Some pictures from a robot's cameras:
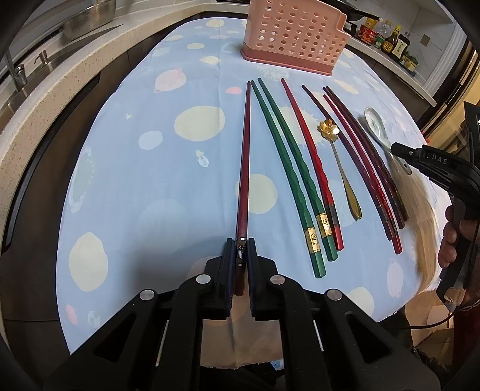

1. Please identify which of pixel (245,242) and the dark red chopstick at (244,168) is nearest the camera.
pixel (245,242)
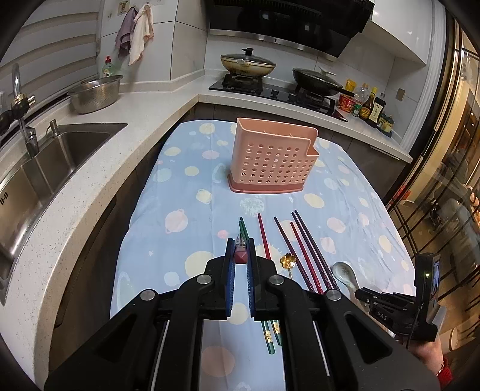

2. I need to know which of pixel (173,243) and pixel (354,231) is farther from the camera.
pixel (354,231)
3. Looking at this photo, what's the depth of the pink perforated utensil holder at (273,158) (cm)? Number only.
35.1
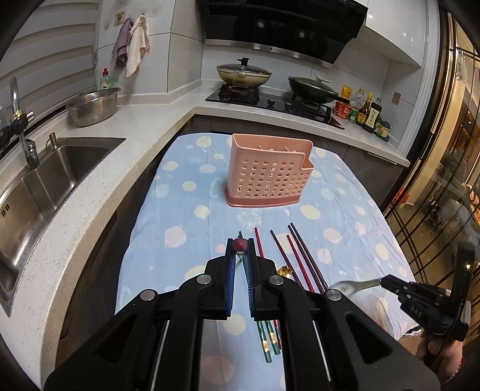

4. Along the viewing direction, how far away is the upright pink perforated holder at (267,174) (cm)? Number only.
36.4
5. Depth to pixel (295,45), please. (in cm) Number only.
87.5
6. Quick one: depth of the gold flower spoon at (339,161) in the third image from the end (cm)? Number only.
17.7
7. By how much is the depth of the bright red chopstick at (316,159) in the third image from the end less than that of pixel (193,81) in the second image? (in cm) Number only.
75.0
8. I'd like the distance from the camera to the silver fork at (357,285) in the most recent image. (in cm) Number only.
29.0
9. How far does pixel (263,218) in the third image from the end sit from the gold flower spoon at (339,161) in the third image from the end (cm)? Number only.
11.1
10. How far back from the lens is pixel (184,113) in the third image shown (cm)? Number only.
66.4
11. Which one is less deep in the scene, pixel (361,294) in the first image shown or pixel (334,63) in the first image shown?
pixel (361,294) in the first image shown
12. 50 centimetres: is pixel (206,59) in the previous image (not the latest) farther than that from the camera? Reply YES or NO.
YES.
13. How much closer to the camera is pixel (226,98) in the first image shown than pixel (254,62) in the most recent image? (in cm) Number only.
87.0
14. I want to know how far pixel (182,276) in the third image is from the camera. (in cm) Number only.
27.4
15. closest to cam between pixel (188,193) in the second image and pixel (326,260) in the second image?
pixel (326,260) in the second image
